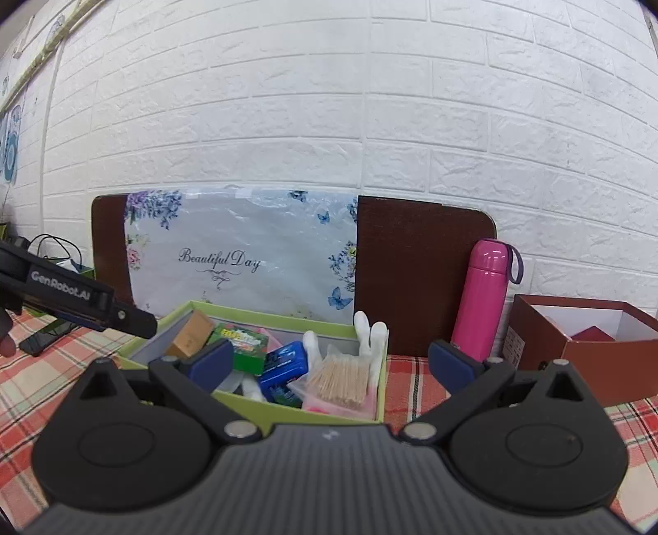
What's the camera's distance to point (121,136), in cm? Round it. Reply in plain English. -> The estimated depth of point (121,136) from the camera is 53 centimeters.
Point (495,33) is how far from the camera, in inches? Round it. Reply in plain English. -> The camera sees point (495,33) at a depth of 14 inches.
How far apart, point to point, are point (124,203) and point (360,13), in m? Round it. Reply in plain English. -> The Euclidean distance from point (124,203) to point (360,13) measures 0.60 meters.
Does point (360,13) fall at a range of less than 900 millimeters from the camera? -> Yes.
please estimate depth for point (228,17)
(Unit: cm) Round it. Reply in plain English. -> Point (228,17) appears at a camera distance of 43 centimeters.
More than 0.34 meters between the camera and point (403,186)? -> Yes.
